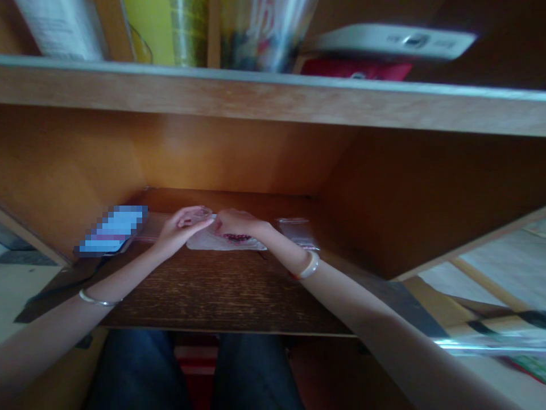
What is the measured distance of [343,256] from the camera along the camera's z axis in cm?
42.8

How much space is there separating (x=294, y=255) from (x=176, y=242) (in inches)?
7.44

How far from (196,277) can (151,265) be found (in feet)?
0.27

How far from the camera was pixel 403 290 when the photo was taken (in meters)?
0.39

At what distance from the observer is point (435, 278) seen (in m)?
0.53

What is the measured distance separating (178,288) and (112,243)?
160 mm

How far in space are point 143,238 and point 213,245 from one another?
0.15m

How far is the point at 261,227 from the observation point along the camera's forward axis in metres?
0.31

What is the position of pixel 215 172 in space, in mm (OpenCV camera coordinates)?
(-167, -126, 510)

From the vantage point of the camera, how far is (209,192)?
569 mm

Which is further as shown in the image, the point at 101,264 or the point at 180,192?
the point at 180,192

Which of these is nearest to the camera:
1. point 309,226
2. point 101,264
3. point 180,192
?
point 101,264

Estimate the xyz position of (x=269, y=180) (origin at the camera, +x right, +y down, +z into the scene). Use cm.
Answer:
(-1.7, -9.9, 57.5)

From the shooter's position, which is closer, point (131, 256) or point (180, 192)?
point (131, 256)

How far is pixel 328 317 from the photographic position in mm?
303

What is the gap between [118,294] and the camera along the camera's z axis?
0.20 meters

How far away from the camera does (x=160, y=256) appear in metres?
0.26

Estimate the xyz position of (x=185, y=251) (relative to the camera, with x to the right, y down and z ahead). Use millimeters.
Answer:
(-172, 125, 327)

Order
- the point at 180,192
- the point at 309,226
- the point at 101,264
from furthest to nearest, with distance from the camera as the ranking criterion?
the point at 180,192 > the point at 309,226 > the point at 101,264

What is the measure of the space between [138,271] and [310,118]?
0.32 metres

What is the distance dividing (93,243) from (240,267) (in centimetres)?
28.0

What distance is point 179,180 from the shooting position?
1.662 ft
